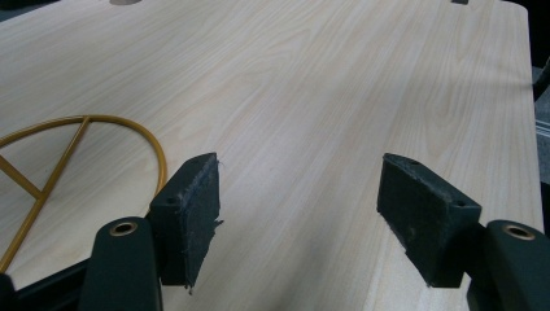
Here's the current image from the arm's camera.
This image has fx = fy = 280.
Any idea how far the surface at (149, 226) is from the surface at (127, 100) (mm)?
226 mm

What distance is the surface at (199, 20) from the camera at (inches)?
14.2 in

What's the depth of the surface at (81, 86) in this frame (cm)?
27.1 cm

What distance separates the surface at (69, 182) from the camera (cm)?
19.8 cm

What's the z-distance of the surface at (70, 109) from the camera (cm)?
24.9 cm

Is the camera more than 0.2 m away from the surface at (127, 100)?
Yes

